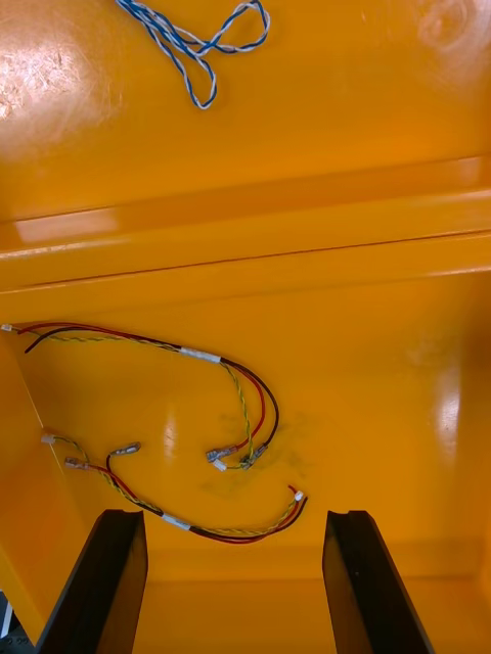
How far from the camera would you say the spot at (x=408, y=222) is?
14.1 cm from the camera.
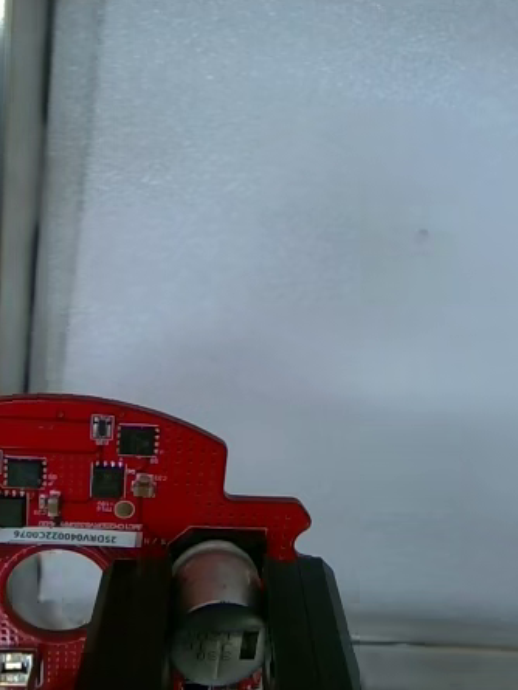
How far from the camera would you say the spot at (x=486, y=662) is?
24.1 cm from the camera.
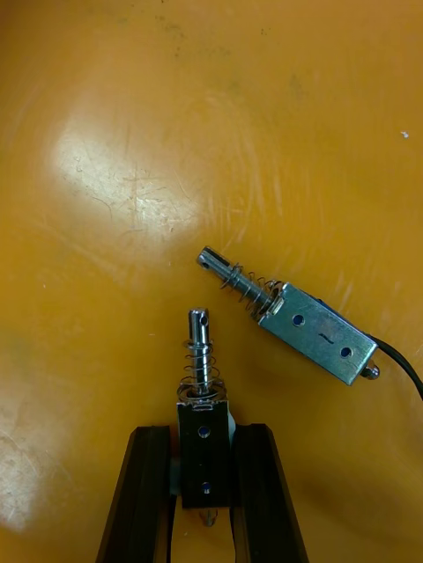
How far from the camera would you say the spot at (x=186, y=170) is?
10.2 cm from the camera.
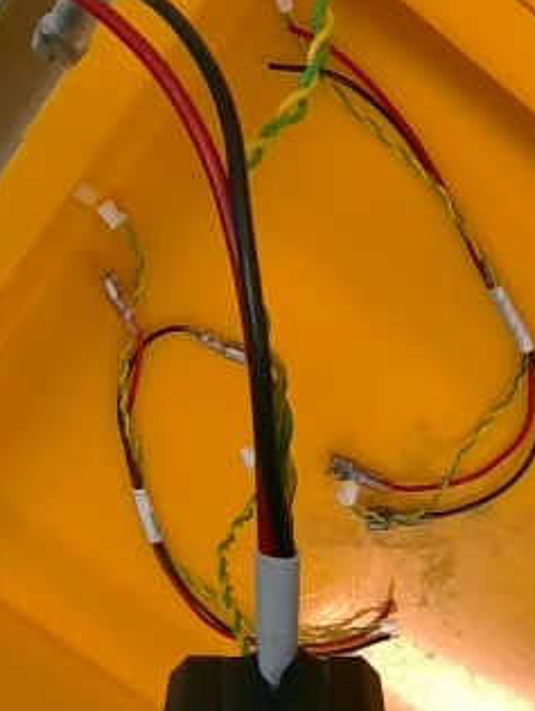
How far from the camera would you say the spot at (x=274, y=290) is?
28.0 cm from the camera.
